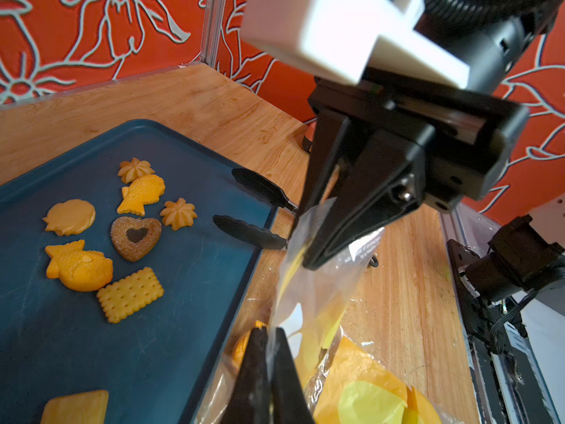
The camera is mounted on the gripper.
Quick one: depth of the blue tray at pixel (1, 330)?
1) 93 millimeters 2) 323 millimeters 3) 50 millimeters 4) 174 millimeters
4
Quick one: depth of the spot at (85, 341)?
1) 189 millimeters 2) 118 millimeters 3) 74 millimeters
1
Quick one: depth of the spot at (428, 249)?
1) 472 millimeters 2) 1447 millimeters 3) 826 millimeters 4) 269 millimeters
1
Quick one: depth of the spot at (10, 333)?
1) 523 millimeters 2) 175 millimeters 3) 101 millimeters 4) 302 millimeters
2
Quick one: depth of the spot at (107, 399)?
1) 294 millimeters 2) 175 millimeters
2
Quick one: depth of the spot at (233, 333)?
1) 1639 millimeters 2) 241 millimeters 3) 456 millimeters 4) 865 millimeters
2
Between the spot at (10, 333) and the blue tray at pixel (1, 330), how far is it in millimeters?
6 millimeters.
